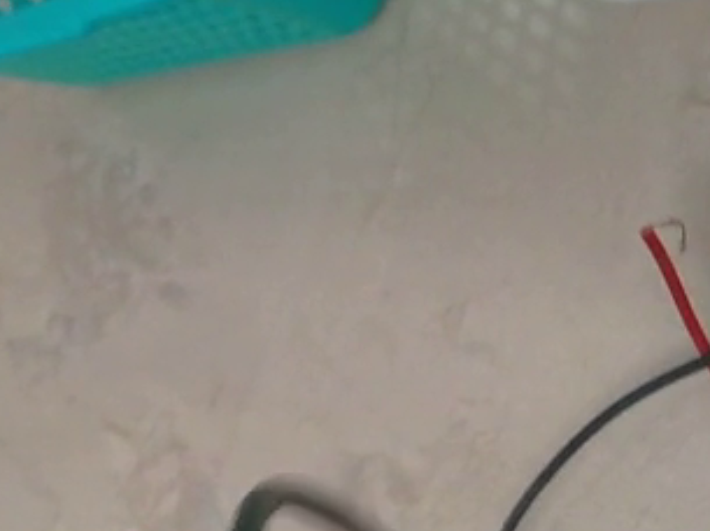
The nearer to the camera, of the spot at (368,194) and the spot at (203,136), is the spot at (368,194).
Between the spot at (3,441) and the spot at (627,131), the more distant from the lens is the spot at (3,441).
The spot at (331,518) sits 0.302 m from the camera.
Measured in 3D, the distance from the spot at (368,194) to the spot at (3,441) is 0.235 m.
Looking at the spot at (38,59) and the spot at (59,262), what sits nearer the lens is the spot at (38,59).
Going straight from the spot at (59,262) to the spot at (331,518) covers 0.211 m.
